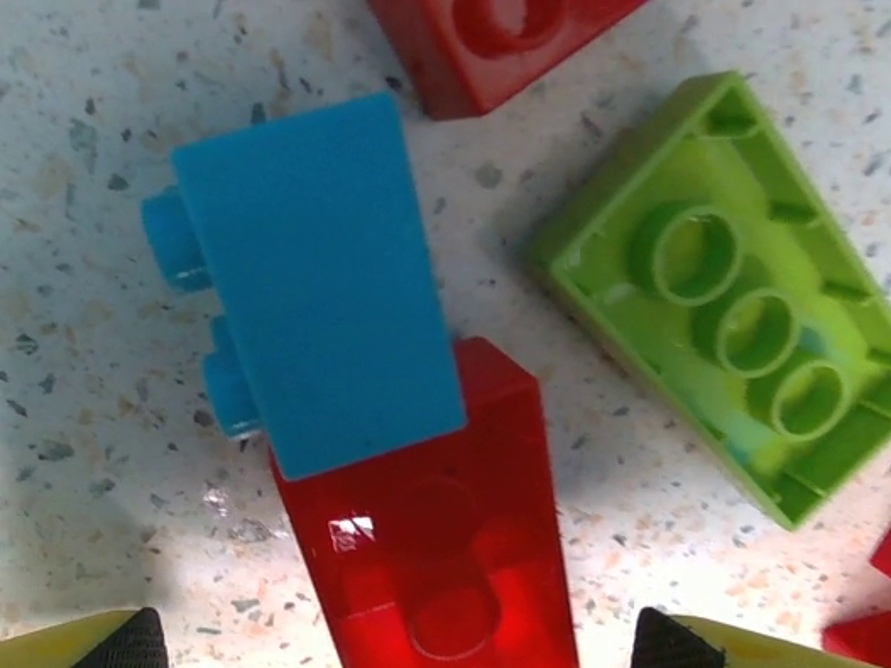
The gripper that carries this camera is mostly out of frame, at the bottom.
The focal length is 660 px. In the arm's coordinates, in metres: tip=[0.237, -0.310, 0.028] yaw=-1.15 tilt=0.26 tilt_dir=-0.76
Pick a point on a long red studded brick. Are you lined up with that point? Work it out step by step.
Long red studded brick: pixel (433, 626)
Going straight down, the gripper lands at: (399, 646)
Offset right in the image: about 0.004 m
Offset up in the image: about 0.007 m
Image right, in the arm's axes = (cos(yaw), sin(yaw)) = (cos(-1.15), sin(-1.15)) = (0.408, -0.913)
Image up, in the arm's axes = (-sin(yaw), cos(yaw)) = (0.913, 0.408)
Move = offset right * image right + offset up * image up = 0.004 * (0.408, -0.913) + 0.007 * (0.913, 0.408) = (0.008, -0.001) m
New position = tip + move = (0.237, -0.310) + (0.008, -0.001) = (0.245, -0.311) m
Distance to move = sqrt(0.008^2 + (-0.001)^2) = 0.008 m
Lined up (within 0.02 m)? 0.008 < 0.02, so yes
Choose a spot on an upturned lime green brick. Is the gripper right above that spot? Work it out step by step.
Upturned lime green brick: pixel (737, 364)
Going straight down, the gripper lands at: (399, 646)
Offset right in the image: about 0.051 m
Offset up in the image: about 0.036 m
Image right, in the arm's axes = (cos(yaw), sin(yaw)) = (cos(-1.15), sin(-1.15)) = (0.408, -0.913)
Image up, in the arm's axes = (-sin(yaw), cos(yaw)) = (0.913, 0.408)
Move = offset right * image right + offset up * image up = 0.051 * (0.408, -0.913) + 0.036 * (0.913, 0.408) = (0.054, -0.032) m
New position = tip + move = (0.237, -0.310) + (0.054, -0.032) = (0.291, -0.342) m
Distance to move = sqrt(0.054^2 + (-0.032)^2) = 0.063 m
Lined up (within 0.02 m)? 0.063 >= 0.02, so no
